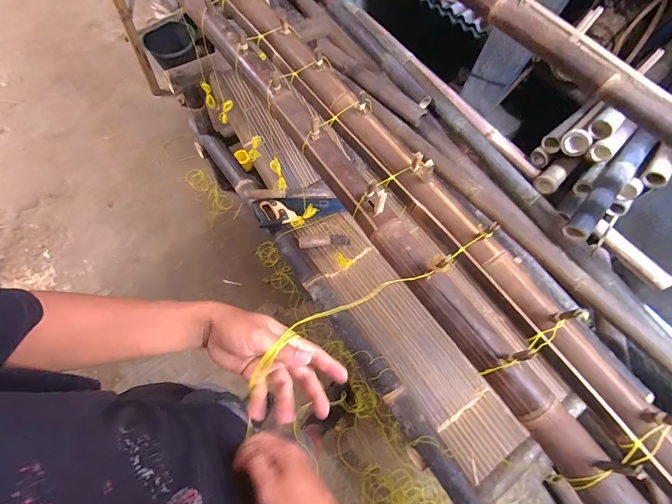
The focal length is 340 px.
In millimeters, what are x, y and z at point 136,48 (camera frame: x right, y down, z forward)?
(-1034, -1056, 1762)

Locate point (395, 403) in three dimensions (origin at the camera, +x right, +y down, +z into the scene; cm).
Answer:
(18.2, 46.7, 104.2)

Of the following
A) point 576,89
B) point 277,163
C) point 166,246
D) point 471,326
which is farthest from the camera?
point 576,89

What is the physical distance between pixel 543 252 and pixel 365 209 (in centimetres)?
78.8

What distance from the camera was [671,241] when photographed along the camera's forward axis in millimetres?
1232

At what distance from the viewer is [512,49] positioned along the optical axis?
5.475ft

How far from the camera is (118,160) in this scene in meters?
1.770

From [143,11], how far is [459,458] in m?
2.608

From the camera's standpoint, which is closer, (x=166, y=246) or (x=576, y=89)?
(x=166, y=246)

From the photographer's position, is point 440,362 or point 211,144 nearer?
point 440,362

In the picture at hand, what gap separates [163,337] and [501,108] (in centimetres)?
221.1

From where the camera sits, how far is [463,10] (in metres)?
1.732

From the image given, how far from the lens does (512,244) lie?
1.302 m

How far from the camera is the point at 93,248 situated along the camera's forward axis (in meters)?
1.572

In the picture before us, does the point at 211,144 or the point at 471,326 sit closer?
the point at 471,326

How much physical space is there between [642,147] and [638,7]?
76.9 centimetres

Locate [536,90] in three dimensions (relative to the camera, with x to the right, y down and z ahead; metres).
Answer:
(1.095, -0.882, 1.854)

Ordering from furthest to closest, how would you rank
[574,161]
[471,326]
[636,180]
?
[574,161] → [636,180] → [471,326]

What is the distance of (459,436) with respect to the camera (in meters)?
1.024

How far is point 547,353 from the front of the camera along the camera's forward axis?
0.564 meters

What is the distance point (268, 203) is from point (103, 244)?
2.956 ft

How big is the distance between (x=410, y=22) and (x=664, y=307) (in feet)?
6.355

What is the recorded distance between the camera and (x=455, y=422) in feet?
3.428
